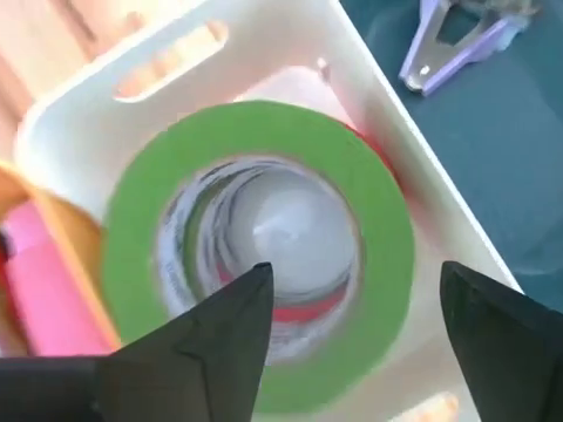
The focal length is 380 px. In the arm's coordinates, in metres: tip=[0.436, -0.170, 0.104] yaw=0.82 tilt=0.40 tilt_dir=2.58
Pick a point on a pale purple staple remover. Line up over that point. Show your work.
Pale purple staple remover: pixel (461, 34)
Going straight down, the gripper lands at: (359, 267)
Error right in the image ≈ 0.056 m
Error up in the image ≈ 0.117 m
Image right, in the arm's axes = (cos(yaw), sin(yaw)) = (cos(0.82), sin(0.82)) = (0.682, 0.731)
Image up, in the arm's axes = (-sin(yaw), cos(yaw)) = (-0.731, 0.682)
Move = error right × image right + error up × image up = 0.056 × (0.682, 0.731) + 0.117 × (-0.731, 0.682) = (-0.047, 0.121) m
New position = tip + move = (0.436, -0.170) + (-0.047, 0.121) = (0.389, -0.049) m
Length of the move = √((-0.047)² + 0.121²) = 0.130 m
Lined up to begin with (within 0.02 m)? 0.130 ≥ 0.02, so no
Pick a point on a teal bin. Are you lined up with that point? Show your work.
Teal bin: pixel (562, 152)
Going straight down, the gripper lands at: (359, 267)
Error right in the image ≈ 0.112 m
Error up in the image ≈ 0.054 m
Image right, in the arm's axes = (cos(yaw), sin(yaw)) = (cos(0.82), sin(0.82)) = (0.682, 0.731)
Image up, in the arm's axes = (-sin(yaw), cos(yaw)) = (-0.731, 0.682)
Move = error right × image right + error up × image up = 0.112 × (0.682, 0.731) + 0.054 × (-0.731, 0.682) = (0.037, 0.119) m
New position = tip + move = (0.436, -0.170) + (0.037, 0.119) = (0.473, -0.051) m
Length of the move = √(0.037² + 0.119²) = 0.125 m
Lined up (within 0.02 m)? 0.125 ≥ 0.02, so no
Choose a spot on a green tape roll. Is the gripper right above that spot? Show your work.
Green tape roll: pixel (259, 253)
Going straight down, the gripper lands at: (359, 267)
Error right in the image ≈ -0.054 m
Error up in the image ≈ -0.001 m
Image right, in the arm's axes = (cos(yaw), sin(yaw)) = (cos(0.82), sin(0.82)) = (0.682, 0.731)
Image up, in the arm's axes = (-sin(yaw), cos(yaw)) = (-0.731, 0.682)
Move = error right × image right + error up × image up = -0.054 × (0.682, 0.731) + (-0.001) × (-0.731, 0.682) = (-0.036, -0.040) m
New position = tip + move = (0.436, -0.170) + (-0.036, -0.040) = (0.400, -0.210) m
Length of the move = √((-0.036)² + (-0.040)²) = 0.054 m
Lined up (within 0.02 m)? 0.054 ≥ 0.02, so no
